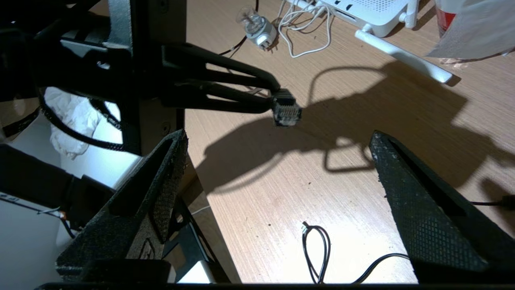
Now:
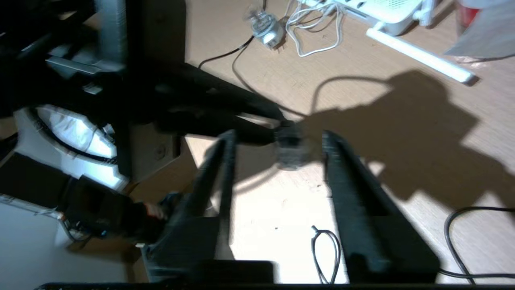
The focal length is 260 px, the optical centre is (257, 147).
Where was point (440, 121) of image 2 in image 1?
[424, 120]
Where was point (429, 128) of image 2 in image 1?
[413, 127]
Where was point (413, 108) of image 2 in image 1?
[399, 108]
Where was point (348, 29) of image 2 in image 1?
[338, 30]
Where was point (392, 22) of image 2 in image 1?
[379, 24]
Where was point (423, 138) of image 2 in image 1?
[407, 136]
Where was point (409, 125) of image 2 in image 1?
[395, 124]
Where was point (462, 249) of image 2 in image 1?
hidden
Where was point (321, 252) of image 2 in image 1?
[312, 248]
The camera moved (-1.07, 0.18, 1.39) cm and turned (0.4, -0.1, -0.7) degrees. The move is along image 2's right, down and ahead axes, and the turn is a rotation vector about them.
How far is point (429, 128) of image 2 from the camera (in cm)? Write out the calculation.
Same point in image 1: (413, 127)
Lens distortion: small
Without the rotation = (413, 127) rotated by (-0.4, 0.1, 0.7) degrees = (414, 131)
Disparity in x = 414 − 429 = -15 px
Pixels from centre = 414 − 257 = 157 px
Depth = (focal length × move right − pixels from centre × move ahead) / disparity = (260 × (-1.07) − 157 × 1.39) / (-15) = (-278.2 − 218.23) / (-15) = -496.43 / (-15) = 33.1 cm
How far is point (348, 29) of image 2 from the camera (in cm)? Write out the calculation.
Same point in image 1: (338, 30)
Lens distortion: small
Without the rotation = (338, 30) rotated by (-0.4, 0.1, 0.7) degrees = (340, 33)
Disparity in x = 340 − 348 = -8 px, too small to triangulate
Depth ≈ 45.4 cm
